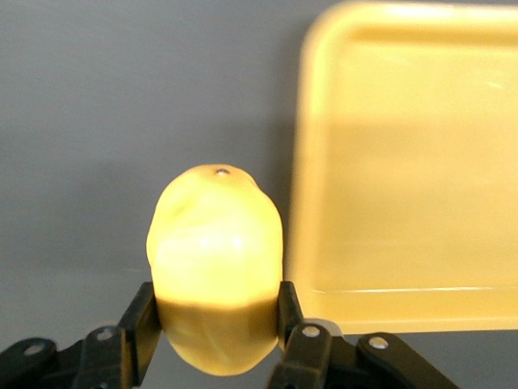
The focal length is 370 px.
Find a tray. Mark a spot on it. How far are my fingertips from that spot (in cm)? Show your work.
Where the fingertips would meet: pixel (218, 317), depth ≈ 16.4 cm
Tray: pixel (419, 196), depth ≈ 31.6 cm
Ahead = object depth - fingertip depth = 31.6 - 16.4 = 15.2 cm
Right of the fingertips ≈ 16.1 cm
Down from the fingertips ≈ -4.5 cm
Straight-line distance = √(ahead² + right² + down²) = √(15.2² + 16.1² + (-4.5)²) = 22.6 cm
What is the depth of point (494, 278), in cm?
35.2
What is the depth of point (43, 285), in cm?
32.3
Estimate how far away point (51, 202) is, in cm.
30.0
